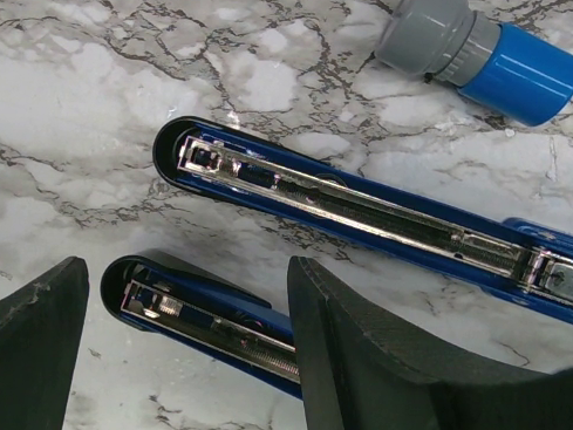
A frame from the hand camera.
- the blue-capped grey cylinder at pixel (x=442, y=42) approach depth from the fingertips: 0.069 m.
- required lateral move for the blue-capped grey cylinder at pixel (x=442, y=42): Right.
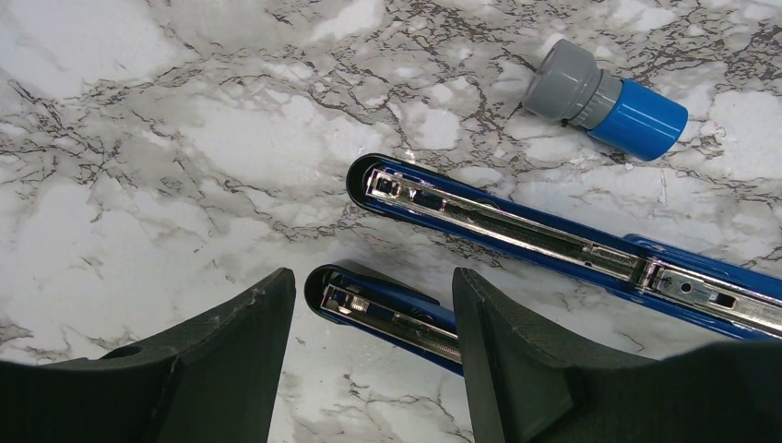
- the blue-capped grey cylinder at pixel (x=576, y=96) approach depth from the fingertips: 0.068 m.
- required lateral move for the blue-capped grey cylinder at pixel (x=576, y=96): Right.
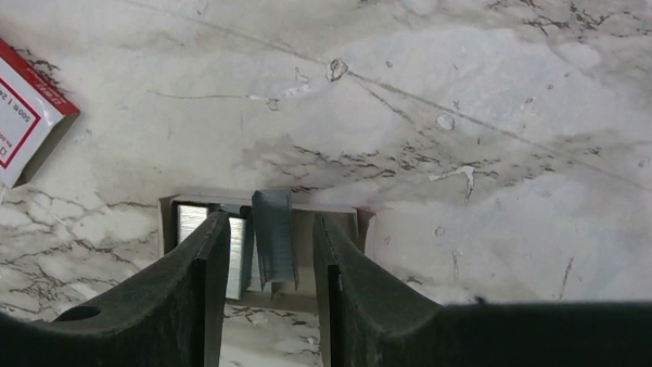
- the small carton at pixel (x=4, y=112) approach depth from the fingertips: 0.043 m.
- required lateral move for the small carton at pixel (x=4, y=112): Left.
